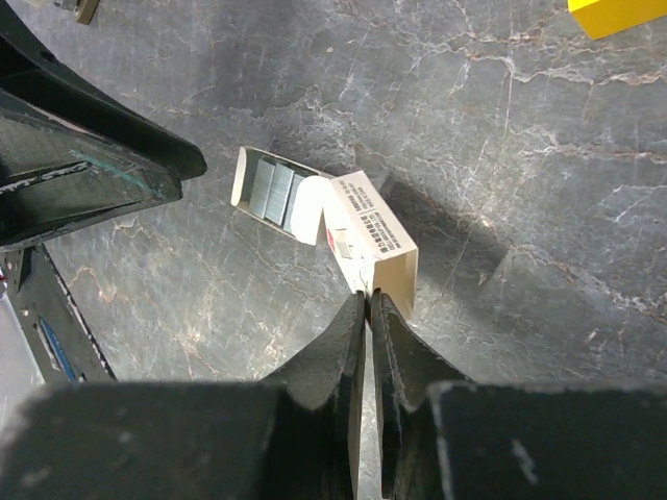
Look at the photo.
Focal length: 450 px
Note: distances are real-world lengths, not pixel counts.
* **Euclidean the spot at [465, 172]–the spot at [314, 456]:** 132 mm
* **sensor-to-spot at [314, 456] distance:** 47 mm
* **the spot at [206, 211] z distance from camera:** 274 mm
